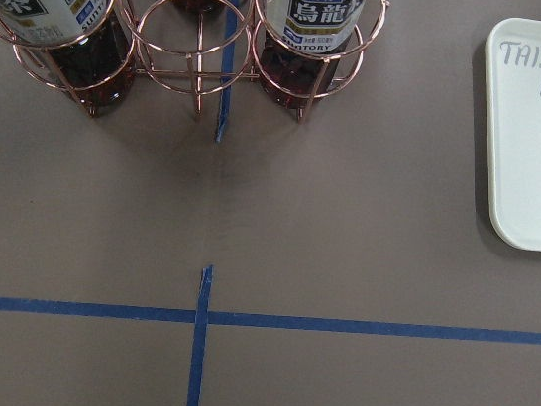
What's the range from the camera to the surface at 273,147?
40.0 cm
Tell me the distance from the viewpoint to the surface at 297,355.
36.7 cm
I'm wondering how far the surface at 295,371 is from the surface at 539,368.
20.6 cm
What's the distance from my viewpoint to the surface at 342,153?
40.3 cm
How far does the camera sit from the surface at 260,373?
36.2 cm
Is the surface at 539,368 at less than 90 cm from the camera?
yes
How far into the scene is the surface at 295,371, counting from the camera?
36.4 cm
